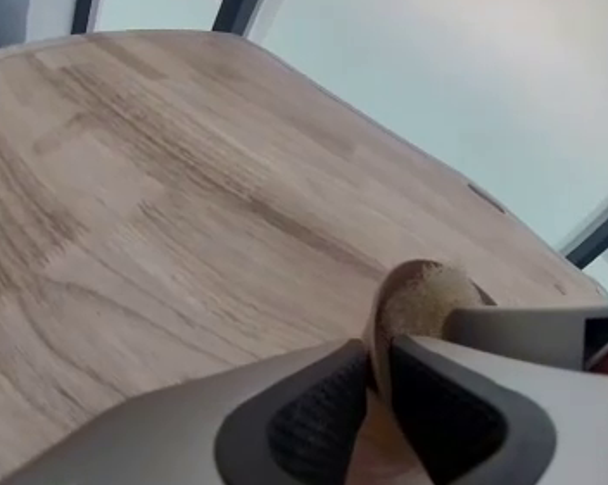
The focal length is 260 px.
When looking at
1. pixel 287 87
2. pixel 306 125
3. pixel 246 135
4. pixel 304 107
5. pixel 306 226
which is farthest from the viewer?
pixel 287 87

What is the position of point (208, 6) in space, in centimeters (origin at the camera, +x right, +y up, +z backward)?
(-36.8, 75.1, -66.2)

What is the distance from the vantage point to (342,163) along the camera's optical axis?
280 mm

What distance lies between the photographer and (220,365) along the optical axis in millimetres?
115

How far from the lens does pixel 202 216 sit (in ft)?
0.530

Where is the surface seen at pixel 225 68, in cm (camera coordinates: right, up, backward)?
(-12.1, 23.6, -32.0)

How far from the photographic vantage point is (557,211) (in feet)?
2.314

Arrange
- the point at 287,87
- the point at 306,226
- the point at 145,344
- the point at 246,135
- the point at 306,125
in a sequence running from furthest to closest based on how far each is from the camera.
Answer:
the point at 287,87
the point at 306,125
the point at 246,135
the point at 306,226
the point at 145,344

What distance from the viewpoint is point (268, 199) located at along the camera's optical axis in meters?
0.195

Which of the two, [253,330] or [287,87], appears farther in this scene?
[287,87]

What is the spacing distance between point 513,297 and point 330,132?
0.315 metres

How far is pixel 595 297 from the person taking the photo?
38.8 centimetres

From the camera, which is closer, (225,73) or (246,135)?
(246,135)

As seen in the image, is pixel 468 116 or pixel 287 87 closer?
pixel 287 87

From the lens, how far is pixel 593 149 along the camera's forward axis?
1.678 feet

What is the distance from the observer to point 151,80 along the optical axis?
22.8cm

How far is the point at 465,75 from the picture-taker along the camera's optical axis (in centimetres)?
57.5

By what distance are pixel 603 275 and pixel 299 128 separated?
1.513 m

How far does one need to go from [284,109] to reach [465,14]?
0.680m

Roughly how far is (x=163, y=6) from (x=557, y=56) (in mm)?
1360

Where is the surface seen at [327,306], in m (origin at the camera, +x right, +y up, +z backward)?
(0.013, -0.038, -0.156)

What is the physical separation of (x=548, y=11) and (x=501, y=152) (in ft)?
1.611

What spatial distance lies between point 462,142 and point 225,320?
88.0 cm
